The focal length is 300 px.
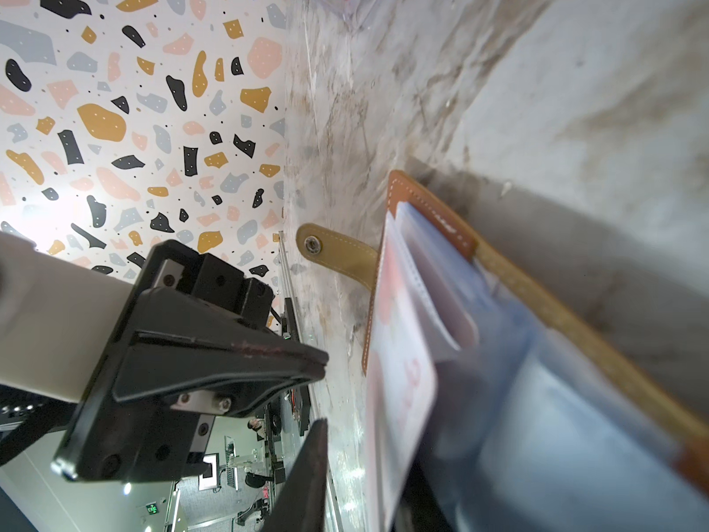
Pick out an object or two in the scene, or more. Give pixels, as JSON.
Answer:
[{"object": "clear sleeves", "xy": [510, 368]}]

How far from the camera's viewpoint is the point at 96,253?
1.985 feet

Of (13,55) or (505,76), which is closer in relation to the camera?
(505,76)

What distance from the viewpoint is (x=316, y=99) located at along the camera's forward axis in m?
0.270

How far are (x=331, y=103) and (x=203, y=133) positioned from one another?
438 millimetres

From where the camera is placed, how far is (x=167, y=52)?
0.483 meters

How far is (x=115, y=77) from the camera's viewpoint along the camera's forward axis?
1.578ft

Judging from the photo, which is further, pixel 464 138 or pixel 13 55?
pixel 13 55

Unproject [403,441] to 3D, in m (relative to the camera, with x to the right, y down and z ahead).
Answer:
(0.011, 0.039, 0.071)

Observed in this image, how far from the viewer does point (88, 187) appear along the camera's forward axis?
545 millimetres

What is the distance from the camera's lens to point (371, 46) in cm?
14.6

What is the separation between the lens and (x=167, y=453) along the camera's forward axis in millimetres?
135

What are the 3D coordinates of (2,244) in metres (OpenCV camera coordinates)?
(-0.106, -0.006, 0.089)

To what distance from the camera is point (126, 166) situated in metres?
0.545

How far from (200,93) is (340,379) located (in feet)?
1.760

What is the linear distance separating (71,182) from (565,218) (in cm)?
74.2

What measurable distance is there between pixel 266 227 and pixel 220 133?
197 mm

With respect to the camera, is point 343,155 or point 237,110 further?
point 237,110
